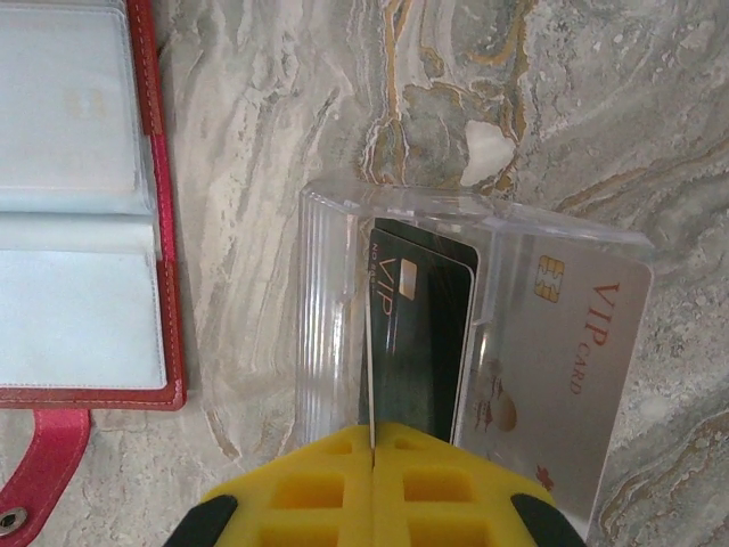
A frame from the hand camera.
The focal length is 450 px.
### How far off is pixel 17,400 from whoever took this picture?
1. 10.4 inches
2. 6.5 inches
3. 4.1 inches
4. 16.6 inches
2. 6.5 inches

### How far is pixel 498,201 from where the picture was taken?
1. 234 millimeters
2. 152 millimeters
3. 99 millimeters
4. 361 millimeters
2. 152 millimeters

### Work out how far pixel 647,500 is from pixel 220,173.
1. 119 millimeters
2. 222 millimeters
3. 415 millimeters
2. 222 millimeters

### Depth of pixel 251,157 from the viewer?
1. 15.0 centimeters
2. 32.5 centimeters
1. 15.0 centimeters

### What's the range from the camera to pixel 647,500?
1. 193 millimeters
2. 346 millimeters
1. 193 millimeters

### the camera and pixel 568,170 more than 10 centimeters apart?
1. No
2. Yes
2. Yes

